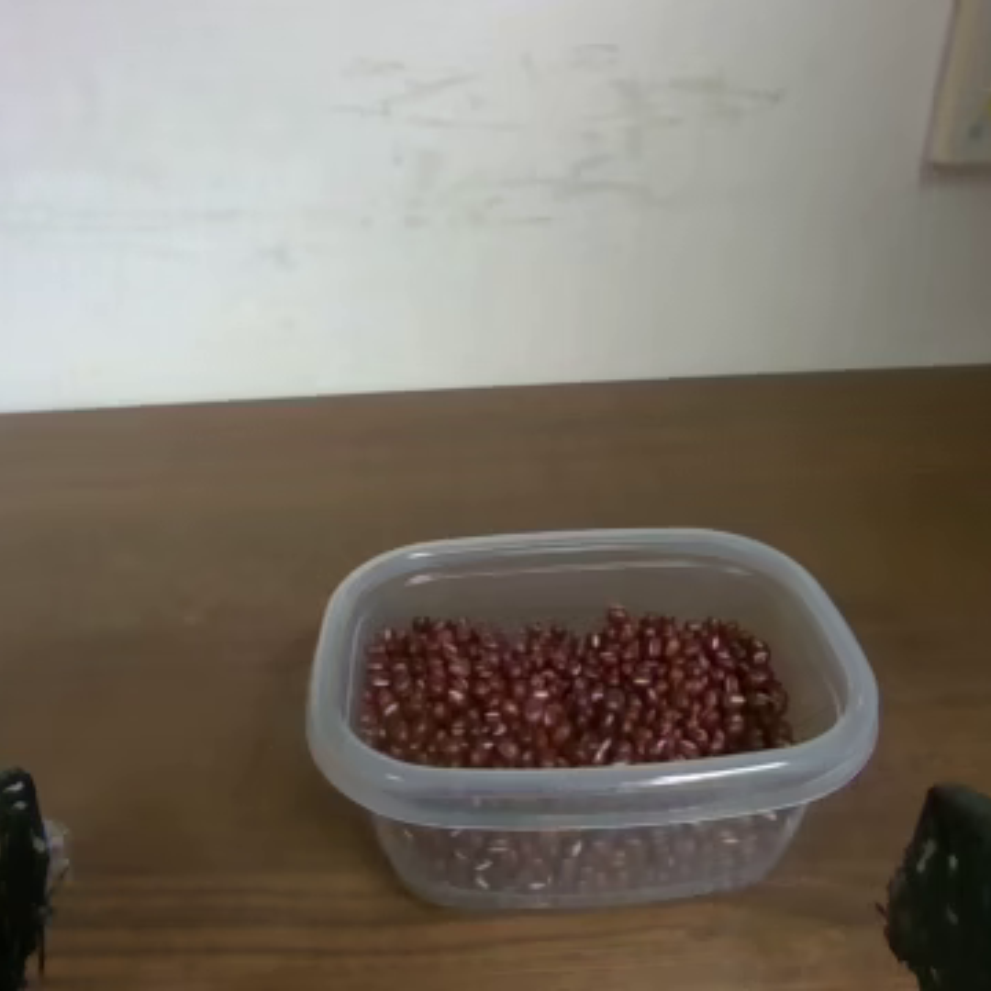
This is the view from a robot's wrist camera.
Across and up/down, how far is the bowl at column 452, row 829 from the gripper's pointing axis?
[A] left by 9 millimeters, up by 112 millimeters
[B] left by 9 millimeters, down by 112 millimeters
[B] left by 9 millimeters, down by 112 millimeters
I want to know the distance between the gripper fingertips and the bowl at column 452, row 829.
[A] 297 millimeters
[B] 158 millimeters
[B] 158 millimeters
